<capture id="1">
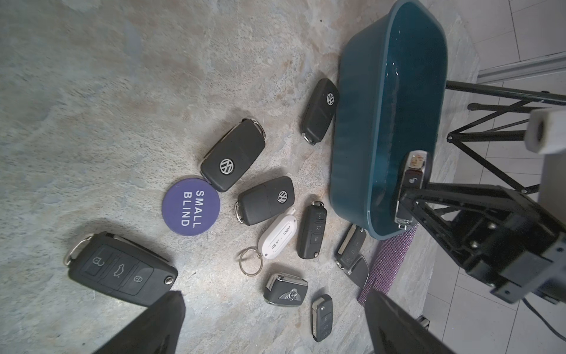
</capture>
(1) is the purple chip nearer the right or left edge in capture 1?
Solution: left
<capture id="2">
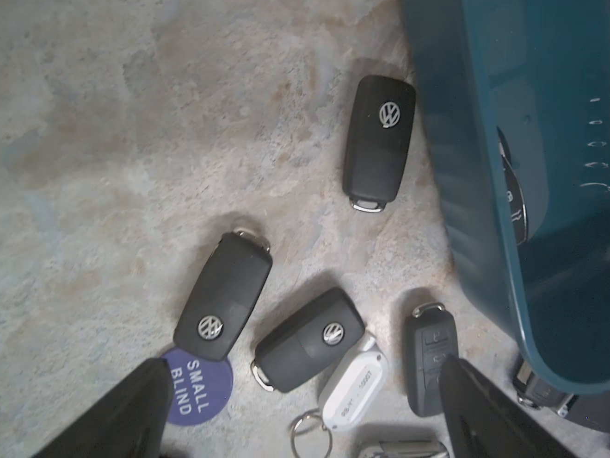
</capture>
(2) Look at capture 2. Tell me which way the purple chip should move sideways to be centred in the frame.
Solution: right
